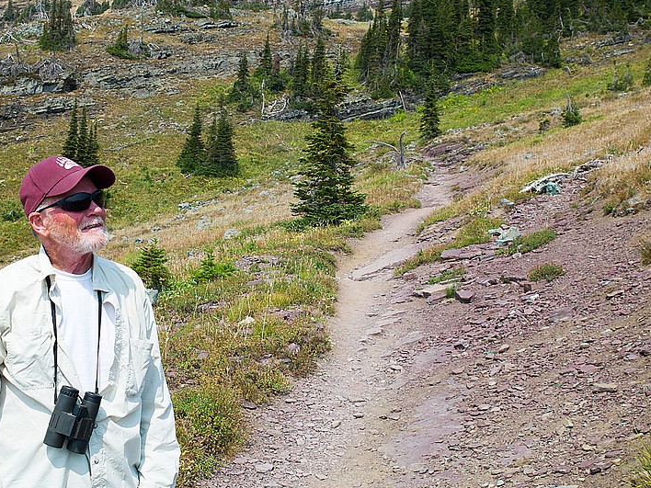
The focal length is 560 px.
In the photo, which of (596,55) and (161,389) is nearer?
(161,389)

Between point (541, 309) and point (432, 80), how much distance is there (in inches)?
2213

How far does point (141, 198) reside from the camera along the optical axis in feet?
146

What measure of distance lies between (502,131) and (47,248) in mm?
39432

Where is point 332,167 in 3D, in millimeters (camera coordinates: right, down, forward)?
(264, -3021, 21845)

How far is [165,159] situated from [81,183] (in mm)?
53295

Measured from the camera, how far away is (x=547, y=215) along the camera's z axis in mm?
14276

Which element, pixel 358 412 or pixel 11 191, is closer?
pixel 358 412

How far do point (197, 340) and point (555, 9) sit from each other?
8530 centimetres

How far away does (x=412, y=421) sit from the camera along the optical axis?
23.1 feet

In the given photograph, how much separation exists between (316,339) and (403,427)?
2.98 meters

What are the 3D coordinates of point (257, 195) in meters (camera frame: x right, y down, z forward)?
(-4.71, -3.41, 38.50)

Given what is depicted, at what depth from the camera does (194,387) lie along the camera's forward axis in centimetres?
751

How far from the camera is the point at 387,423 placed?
23.8 ft

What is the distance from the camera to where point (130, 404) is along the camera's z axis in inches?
112

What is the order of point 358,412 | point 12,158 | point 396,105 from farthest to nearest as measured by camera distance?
1. point 396,105
2. point 12,158
3. point 358,412

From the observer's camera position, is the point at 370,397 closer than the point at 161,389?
No

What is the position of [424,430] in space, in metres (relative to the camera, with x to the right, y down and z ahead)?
(1.18, 2.22, 6.72)

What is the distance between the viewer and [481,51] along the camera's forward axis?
7321cm

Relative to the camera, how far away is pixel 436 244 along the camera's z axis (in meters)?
15.0

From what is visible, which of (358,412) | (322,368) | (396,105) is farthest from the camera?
(396,105)

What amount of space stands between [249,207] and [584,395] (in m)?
28.5

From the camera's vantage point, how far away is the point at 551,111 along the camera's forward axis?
40064mm
